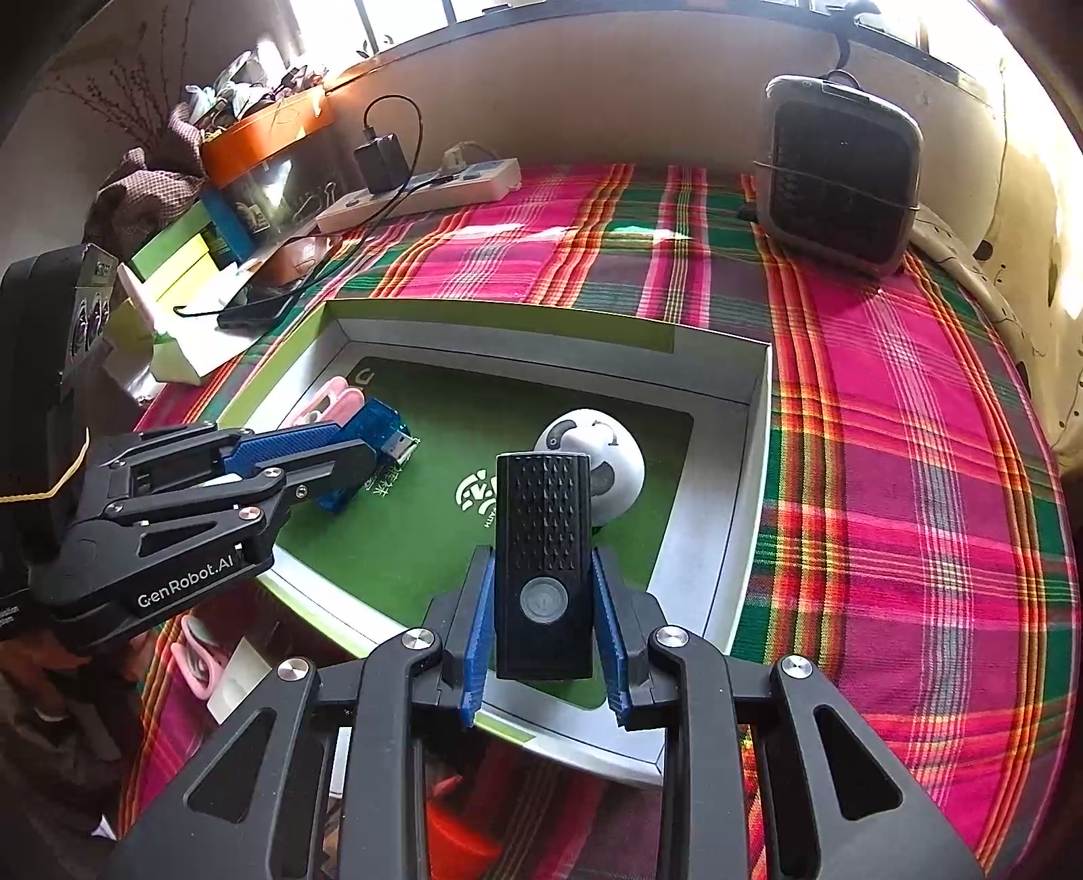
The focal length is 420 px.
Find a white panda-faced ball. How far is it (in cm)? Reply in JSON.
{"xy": [608, 468], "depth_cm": 13.2}
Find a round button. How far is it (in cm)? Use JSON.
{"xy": [544, 602], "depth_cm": 10.9}
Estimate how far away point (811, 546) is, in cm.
12.5
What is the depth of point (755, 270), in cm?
22.2
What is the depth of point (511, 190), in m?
0.363
